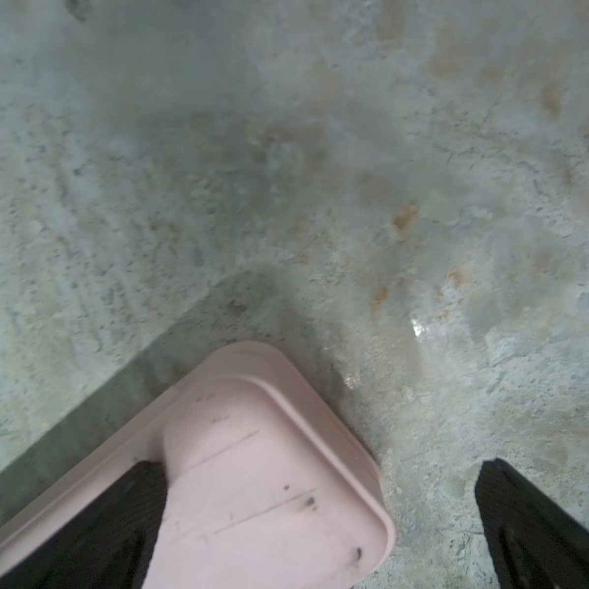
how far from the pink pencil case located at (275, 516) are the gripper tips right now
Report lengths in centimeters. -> 2.0 centimeters
